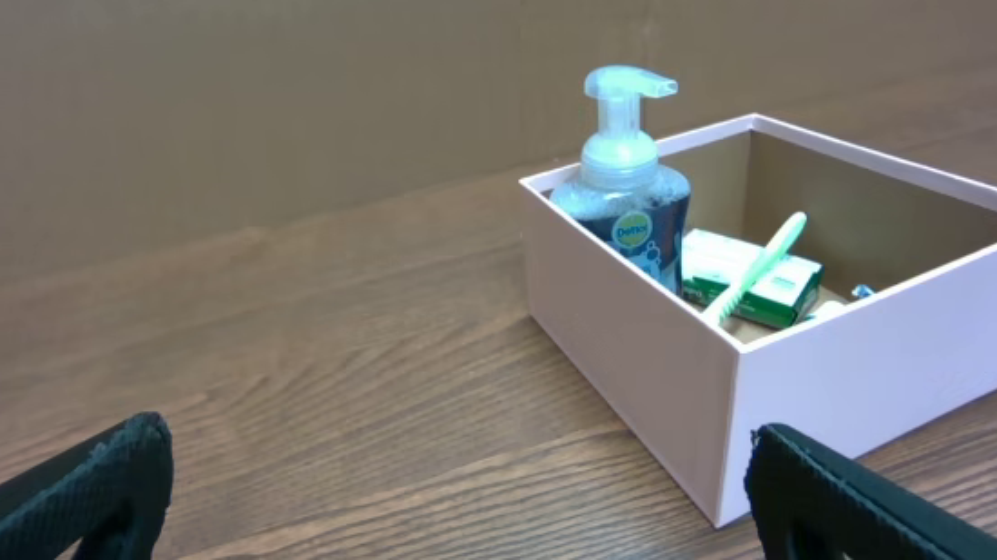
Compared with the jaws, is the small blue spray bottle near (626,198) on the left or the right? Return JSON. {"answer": "right"}
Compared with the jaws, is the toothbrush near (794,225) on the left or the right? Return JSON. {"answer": "right"}
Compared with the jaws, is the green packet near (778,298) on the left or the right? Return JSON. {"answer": "right"}
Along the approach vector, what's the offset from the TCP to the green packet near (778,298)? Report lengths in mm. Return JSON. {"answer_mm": 231}
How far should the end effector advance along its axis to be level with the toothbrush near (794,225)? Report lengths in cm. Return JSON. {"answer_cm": 27.7}
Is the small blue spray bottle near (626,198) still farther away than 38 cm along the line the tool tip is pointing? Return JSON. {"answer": false}
